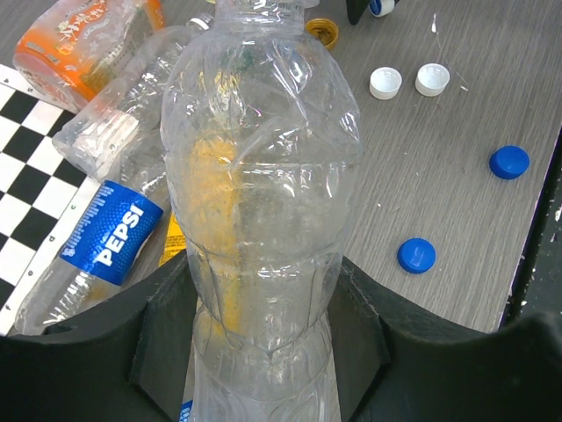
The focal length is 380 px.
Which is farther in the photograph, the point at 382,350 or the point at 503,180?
the point at 503,180

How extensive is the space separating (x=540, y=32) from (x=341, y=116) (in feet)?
1.445

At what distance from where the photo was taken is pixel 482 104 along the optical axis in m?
0.389

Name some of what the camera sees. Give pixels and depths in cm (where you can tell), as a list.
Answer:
- clear crumpled bottle (263, 176)
- Pepsi bottle (110, 233): 30.7 cm

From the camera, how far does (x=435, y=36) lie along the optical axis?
0.420 metres

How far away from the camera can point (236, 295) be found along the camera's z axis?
10.2 cm

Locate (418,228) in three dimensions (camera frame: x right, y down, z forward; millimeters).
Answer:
(125, 16, 350)

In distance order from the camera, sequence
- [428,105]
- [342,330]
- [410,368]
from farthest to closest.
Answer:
[428,105] → [342,330] → [410,368]

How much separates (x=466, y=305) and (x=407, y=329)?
28.9 centimetres

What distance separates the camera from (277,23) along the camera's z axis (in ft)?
0.333

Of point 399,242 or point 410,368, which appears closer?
point 410,368

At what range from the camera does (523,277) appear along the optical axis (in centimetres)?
33.3

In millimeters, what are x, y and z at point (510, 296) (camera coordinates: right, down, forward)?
(196, 73, 330)

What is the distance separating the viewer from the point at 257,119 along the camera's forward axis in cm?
9.1

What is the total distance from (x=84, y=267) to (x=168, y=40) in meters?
0.236

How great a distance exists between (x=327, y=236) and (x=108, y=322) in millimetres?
57

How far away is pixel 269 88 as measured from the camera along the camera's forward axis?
92 millimetres

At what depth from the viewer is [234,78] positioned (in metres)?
0.092
